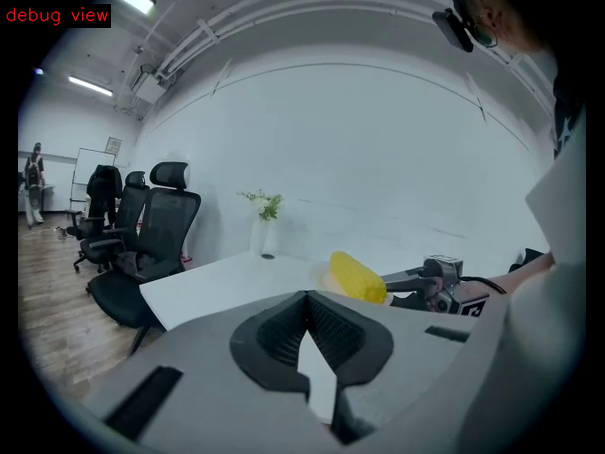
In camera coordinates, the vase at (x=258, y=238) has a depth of 24.7in.
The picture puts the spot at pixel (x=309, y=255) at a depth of 28.2in.
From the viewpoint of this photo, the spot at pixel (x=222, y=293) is 12.1in away.
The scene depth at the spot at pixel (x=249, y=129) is 31.8in.
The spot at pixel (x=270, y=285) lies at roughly 16.1in from the camera.
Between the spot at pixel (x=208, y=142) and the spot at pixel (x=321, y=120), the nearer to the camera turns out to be the spot at pixel (x=321, y=120).
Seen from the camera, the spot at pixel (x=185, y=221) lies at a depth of 28.6in.
